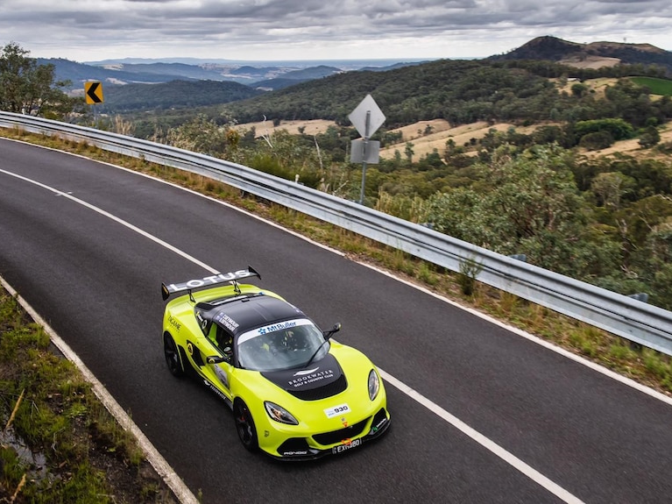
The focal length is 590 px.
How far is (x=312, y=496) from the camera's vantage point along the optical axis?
206 inches

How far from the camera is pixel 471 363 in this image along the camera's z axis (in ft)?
24.7

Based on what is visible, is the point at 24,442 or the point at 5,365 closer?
the point at 24,442

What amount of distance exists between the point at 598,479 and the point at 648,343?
2850 mm

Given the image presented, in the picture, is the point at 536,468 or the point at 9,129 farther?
the point at 9,129

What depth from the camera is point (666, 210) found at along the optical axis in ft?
77.0

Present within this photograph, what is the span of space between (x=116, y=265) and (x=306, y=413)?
636cm

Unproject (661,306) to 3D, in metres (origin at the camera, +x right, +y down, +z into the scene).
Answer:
(5.65, 0.94, 10.18)

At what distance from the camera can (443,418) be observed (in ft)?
20.9

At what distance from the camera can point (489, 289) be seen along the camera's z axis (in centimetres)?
1005

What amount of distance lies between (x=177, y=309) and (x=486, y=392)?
3923mm

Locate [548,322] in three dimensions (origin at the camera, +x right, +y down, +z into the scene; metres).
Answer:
(3.16, 1.05, 8.73)

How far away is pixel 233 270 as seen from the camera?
10469 mm

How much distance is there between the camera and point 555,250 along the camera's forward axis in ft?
38.3

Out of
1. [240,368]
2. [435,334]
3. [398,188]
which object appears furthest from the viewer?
[398,188]

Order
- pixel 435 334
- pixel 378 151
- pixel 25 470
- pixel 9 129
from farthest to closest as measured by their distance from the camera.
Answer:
1. pixel 9 129
2. pixel 378 151
3. pixel 435 334
4. pixel 25 470

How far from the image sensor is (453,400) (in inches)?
263

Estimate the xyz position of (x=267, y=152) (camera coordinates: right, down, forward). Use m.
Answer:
(-2.23, -3.26, 19.30)

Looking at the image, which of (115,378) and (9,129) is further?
(9,129)

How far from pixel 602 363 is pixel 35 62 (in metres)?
35.3

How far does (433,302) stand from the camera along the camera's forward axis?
9426 mm

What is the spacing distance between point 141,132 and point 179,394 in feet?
88.1

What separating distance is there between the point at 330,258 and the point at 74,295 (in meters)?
4.52
